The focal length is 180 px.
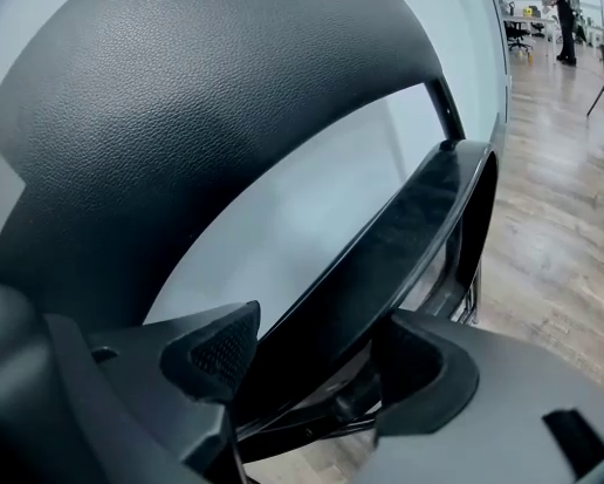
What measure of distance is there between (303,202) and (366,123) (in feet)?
0.428

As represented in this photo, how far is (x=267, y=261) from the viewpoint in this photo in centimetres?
20.1

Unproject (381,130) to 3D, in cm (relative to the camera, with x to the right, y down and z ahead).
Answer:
(10.7, -15.1, 19.9)

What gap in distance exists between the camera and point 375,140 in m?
0.201

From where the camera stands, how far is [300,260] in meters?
0.226

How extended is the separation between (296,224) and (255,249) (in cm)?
5.3

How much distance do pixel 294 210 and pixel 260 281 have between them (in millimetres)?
93

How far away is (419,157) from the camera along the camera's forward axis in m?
0.269

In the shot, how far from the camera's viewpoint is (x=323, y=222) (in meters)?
0.218

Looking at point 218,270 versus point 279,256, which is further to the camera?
point 279,256

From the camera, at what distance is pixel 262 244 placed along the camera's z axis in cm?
18.9

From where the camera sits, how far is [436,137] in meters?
0.275

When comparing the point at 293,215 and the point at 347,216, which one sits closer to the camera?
the point at 293,215

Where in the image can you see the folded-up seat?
(410, 217)

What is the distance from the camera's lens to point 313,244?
0.740 feet

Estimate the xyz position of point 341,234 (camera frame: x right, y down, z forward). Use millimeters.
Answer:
(55, -9, 245)

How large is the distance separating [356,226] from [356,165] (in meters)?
0.090

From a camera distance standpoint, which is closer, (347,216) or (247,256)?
(247,256)
